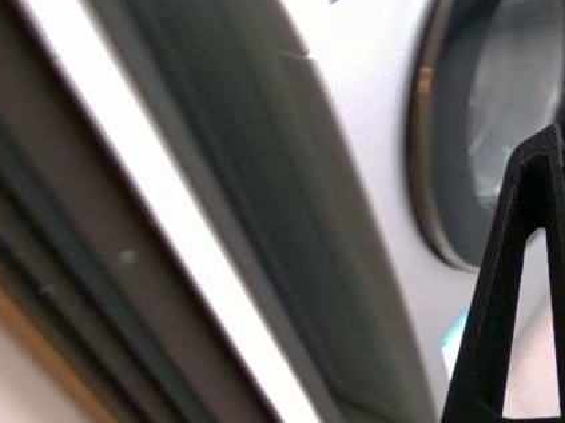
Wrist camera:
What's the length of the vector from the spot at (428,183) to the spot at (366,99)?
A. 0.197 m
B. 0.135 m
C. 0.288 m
B
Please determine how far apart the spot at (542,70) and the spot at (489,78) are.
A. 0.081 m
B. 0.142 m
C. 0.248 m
B
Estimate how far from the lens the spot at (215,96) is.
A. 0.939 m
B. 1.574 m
A
